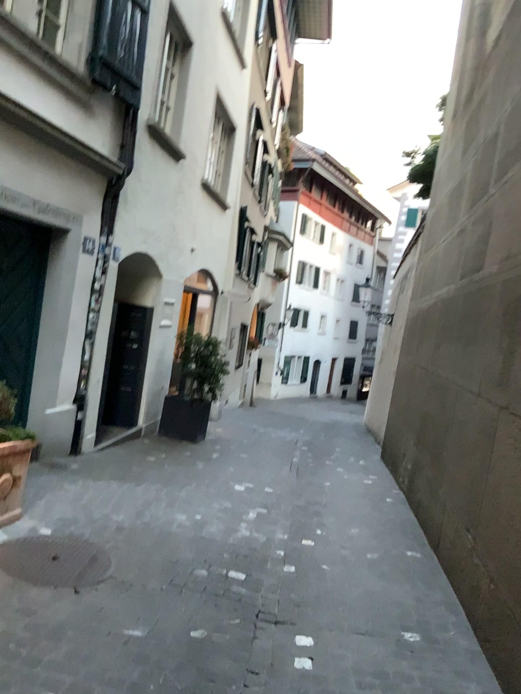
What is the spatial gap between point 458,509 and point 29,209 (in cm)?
403

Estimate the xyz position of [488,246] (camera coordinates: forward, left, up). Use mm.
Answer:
(4688, -1843, 747)

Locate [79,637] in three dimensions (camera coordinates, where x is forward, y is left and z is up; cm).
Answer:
(261, 81, -134)

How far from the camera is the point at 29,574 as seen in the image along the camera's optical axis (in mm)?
3141

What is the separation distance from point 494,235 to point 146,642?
3.75 metres

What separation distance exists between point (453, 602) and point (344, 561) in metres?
0.79

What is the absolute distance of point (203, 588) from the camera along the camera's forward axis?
3.38m

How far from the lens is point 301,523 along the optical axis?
16.3ft

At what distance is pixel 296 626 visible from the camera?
10.2 feet

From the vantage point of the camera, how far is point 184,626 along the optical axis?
9.49 ft

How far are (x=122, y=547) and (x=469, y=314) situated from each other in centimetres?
329

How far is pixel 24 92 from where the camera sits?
171 inches

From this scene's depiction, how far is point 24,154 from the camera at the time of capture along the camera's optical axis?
15.3ft

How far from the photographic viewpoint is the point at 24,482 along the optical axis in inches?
187

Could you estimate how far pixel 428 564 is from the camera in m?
4.34

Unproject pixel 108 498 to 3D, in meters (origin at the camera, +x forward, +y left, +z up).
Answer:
(4.72, 1.22, -1.29)
